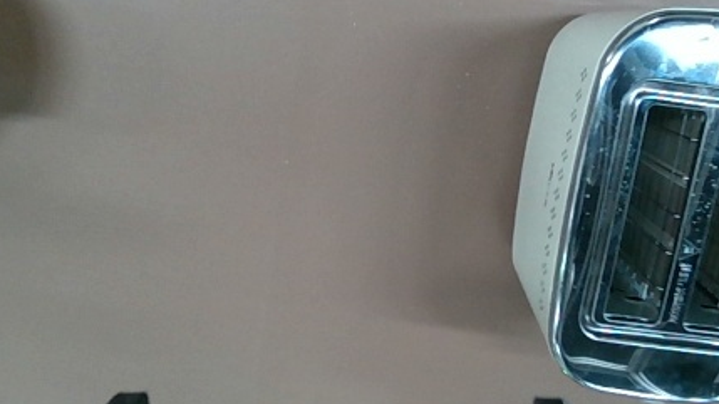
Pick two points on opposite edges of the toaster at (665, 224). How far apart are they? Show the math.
Physical size ≈ 24.9 cm
Opposite edges: (630, 395), (710, 11)
Size in pixels = √((710 - 630)² + (395 - 11)²) = 392 px
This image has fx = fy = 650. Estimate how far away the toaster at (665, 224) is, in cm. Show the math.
Depth = focal length · physical size / size in pixels = 650 · 24.9 / 392 = 41.3 cm
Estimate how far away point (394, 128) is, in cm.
57.3
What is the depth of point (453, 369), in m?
0.626
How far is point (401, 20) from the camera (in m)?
0.551
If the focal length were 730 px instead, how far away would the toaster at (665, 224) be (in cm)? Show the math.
Depth = focal length · physical size / size in pixels = 730 · 24.9 / 392 = 46.4 cm
